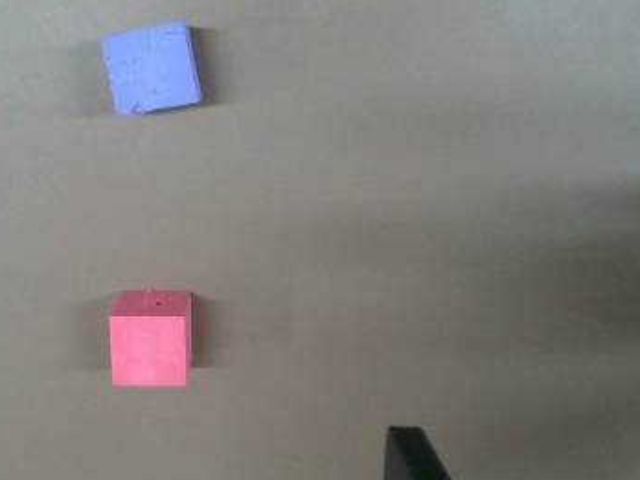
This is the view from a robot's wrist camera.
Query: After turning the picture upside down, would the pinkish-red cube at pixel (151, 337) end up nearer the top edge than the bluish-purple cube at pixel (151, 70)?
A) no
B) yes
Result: B)
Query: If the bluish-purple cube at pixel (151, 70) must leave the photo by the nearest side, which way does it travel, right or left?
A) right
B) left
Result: B)
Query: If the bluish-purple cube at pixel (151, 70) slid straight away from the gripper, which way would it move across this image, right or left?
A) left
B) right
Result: A)
